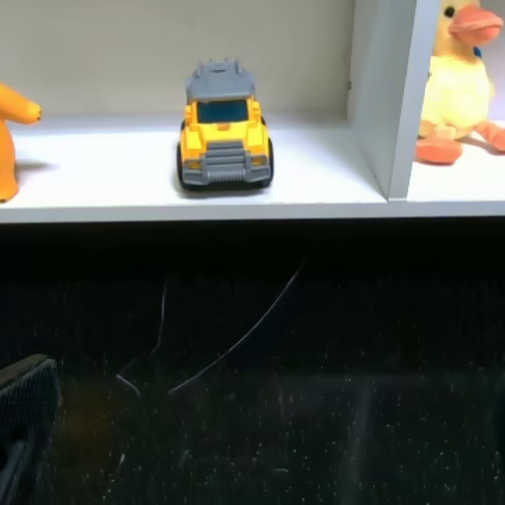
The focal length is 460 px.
how far to the yellow truck from gripper tips in each direction
Give it in cm. Digits only. Count right and down and forward as positive.
=> (-3.0, -0.3, 20.8)
Is the separation between the yellow plush duck and the tool tip below 25 centimetres?
=> Nope.
